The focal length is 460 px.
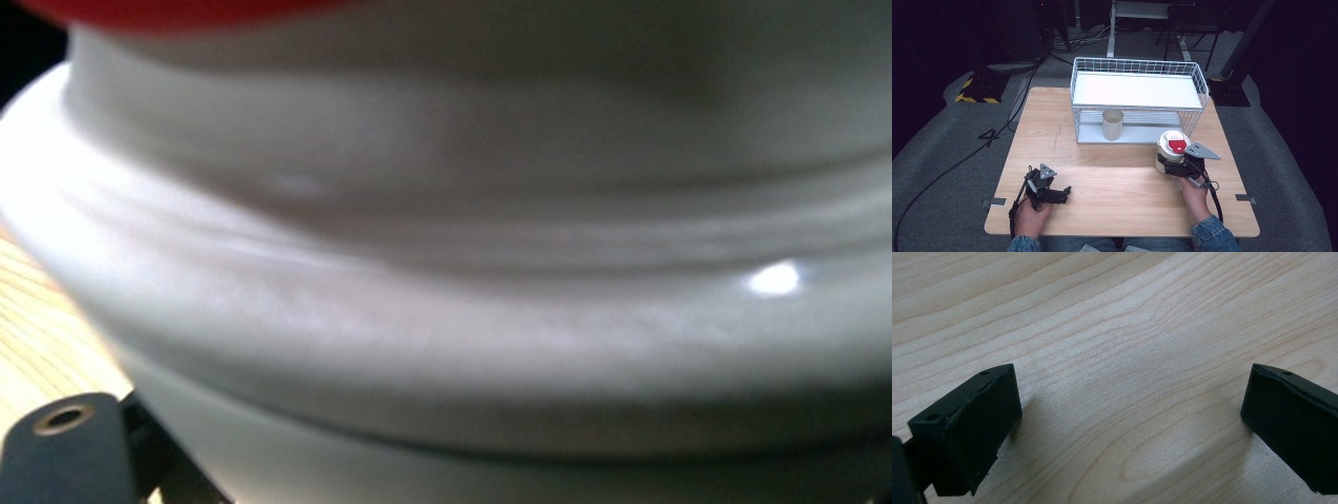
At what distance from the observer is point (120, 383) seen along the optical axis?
184 mm

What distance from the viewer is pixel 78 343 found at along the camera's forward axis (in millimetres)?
201
